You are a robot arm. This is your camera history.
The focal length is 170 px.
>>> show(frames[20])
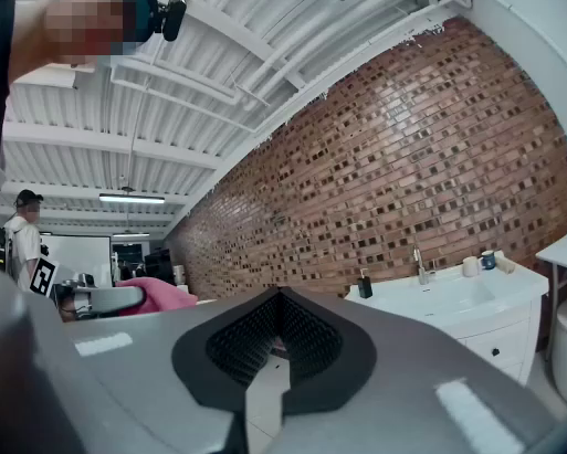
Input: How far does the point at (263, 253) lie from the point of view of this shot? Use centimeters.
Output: 181.7 cm.
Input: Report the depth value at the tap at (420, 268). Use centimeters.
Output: 82.9 cm.
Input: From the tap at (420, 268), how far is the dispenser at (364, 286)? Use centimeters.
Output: 36.2 cm.
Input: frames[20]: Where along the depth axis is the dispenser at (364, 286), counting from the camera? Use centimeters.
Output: 100.0 cm.
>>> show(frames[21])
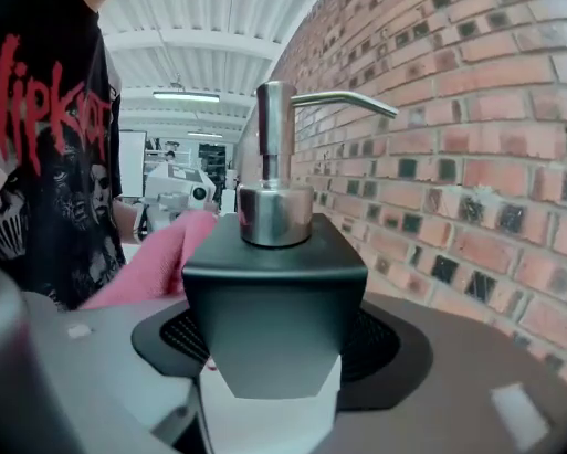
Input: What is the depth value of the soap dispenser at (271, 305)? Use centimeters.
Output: 6.5 cm.
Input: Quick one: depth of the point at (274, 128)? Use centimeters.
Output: 6.4 cm.
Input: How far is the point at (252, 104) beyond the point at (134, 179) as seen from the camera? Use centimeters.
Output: 109.6 cm.
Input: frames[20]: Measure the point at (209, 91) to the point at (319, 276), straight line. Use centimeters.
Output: 184.7 cm.
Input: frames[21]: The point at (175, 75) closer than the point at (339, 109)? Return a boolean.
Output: False
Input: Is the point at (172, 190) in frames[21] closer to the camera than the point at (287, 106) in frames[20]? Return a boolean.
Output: True
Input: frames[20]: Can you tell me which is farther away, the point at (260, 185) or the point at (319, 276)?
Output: The point at (260, 185).
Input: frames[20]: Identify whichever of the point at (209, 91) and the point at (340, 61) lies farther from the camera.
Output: The point at (209, 91).
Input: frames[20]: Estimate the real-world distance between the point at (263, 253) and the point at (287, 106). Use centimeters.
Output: 152.6 cm.
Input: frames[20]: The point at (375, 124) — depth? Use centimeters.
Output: 96.5 cm.
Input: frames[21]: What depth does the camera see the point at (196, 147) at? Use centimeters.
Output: 425.3 cm.
